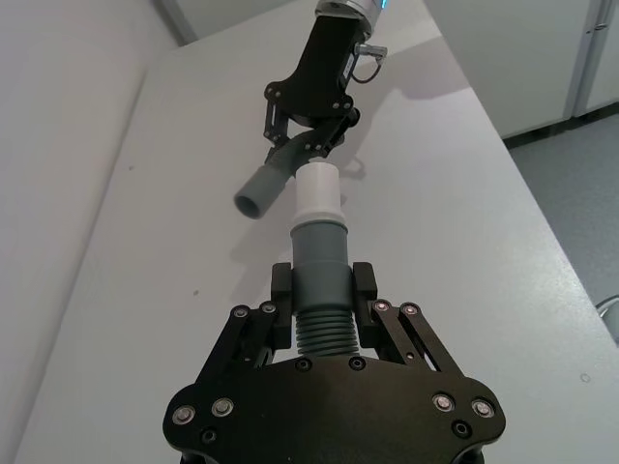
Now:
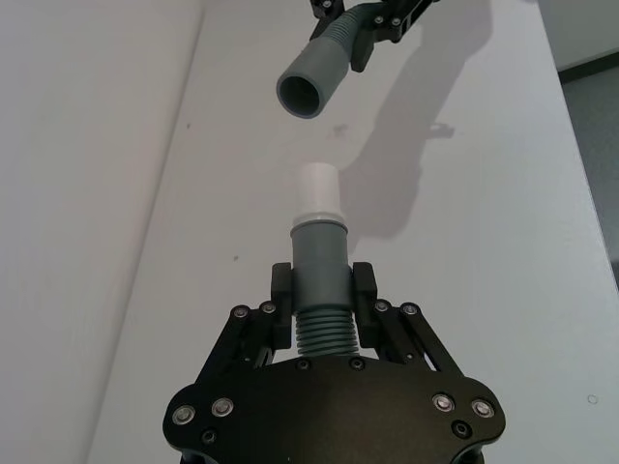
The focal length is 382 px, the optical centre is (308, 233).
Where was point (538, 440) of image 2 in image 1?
[548, 419]
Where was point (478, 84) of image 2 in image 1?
[431, 130]
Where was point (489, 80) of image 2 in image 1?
[440, 127]
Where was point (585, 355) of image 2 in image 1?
[568, 336]
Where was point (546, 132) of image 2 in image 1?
[495, 164]
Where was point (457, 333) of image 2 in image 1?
[453, 331]
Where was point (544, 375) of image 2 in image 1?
[538, 359]
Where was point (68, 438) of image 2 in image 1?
out of view
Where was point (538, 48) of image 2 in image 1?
[474, 106]
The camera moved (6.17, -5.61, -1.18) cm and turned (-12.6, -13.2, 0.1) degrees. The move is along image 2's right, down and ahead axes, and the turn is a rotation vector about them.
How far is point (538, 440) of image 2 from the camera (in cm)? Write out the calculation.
Same point in image 1: (548, 419)
Lens distortion: small
Corrected for the turn = (548, 419) rotated by (12.6, 13.2, -0.1) degrees = (664, 348)
Disparity in x = 664 - 538 = 126 px
Pixels from centre = 664 - 308 = 356 px
Depth = (focal length * move right - pixels from centre * move ahead) / disparity = (382 * 6.17 - 356 * (-1.18)) / 126 = (2356.94 - (-420.08)) / 126 = 2777.02 / 126 = 22.0 cm
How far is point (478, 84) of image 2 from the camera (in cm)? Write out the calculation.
Same point in image 1: (431, 130)
Lens distortion: small
Corrected for the turn = (431, 130) rotated by (12.6, 13.2, -0.1) degrees = (557, 13)
Disparity in x = 557 - 478 = 79 px
Pixels from centre = 557 - 308 = 249 px
Depth = (focal length * move right - pixels from centre * move ahead) / disparity = (382 * 6.17 - 249 * (-1.18)) / 79 = (2356.94 - (-293.82)) / 79 = 2650.76 / 79 = 33.6 cm
